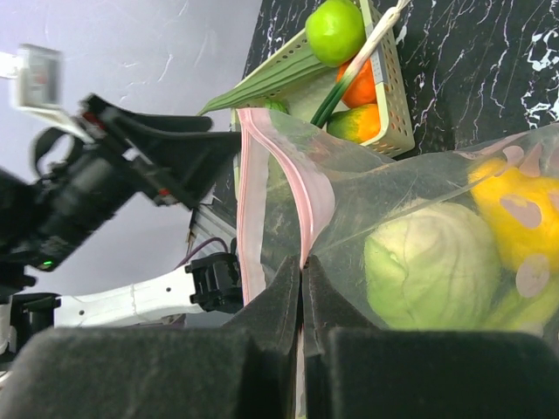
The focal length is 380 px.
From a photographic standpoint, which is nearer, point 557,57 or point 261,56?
point 557,57

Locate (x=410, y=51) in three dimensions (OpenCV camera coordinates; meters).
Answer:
(0.173, -0.209, 0.488)

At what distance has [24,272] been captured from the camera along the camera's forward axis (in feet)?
1.12

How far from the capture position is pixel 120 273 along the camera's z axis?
0.84 meters

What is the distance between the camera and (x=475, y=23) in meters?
0.42

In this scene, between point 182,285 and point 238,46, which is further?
point 238,46

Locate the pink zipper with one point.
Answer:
[251,193]

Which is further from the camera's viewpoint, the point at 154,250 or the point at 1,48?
the point at 154,250

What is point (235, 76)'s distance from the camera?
2.732 feet

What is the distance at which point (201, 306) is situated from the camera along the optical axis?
1.778 feet

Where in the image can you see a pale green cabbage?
(429,263)

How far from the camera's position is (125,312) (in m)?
0.53

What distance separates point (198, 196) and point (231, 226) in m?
0.45

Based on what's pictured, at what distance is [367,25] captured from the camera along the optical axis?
0.44 meters

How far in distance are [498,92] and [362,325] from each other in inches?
16.21

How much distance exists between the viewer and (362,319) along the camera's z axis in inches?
3.24

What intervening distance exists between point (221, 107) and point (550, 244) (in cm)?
53.5

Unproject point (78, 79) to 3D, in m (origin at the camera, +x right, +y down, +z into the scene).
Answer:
(-0.348, -0.225, 0.680)

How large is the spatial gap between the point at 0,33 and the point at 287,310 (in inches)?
28.71
